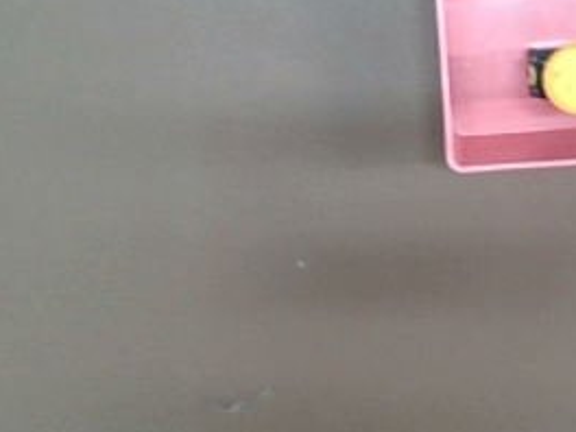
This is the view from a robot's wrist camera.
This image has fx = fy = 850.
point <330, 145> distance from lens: 54.1 centimeters.
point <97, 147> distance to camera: 55.9 centimeters.
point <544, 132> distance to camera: 52.0 centimeters.
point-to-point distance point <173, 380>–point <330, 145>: 19.5 centimeters.
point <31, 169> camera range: 56.8 centimeters.
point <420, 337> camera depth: 56.4 centimeters.
